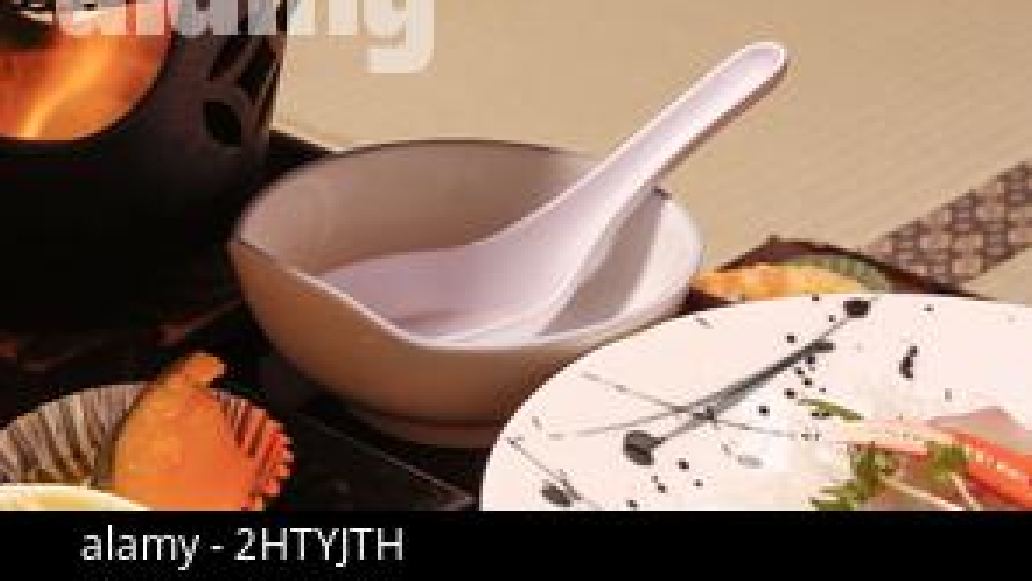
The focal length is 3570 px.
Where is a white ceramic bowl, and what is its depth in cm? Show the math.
Pixel: (435, 218)
Edge pixels: (239, 278), (690, 278)
Span in the image = 690 - 239 = 451 px
Physical span ≈ 12.0 cm
Distance from the camera = focal length · physical span / span in the image = 3570 · 12.0 / 451 = 95.0 cm
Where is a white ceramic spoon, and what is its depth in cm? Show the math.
Pixel: (554, 229)
Edge pixels: (404, 327), (785, 68)
Span in the image = √((785 - 404)² + (327 - 68)²) = 461 px
Physical span ≈ 12.4 cm
Distance from the camera = focal length · physical span / span in the image = 3570 · 12.4 / 461 = 96.0 cm
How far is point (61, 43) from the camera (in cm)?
93.1
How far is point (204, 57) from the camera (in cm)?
93.3
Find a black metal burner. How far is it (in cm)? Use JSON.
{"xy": [33, 183], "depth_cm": 93.1}
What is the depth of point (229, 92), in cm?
94.5
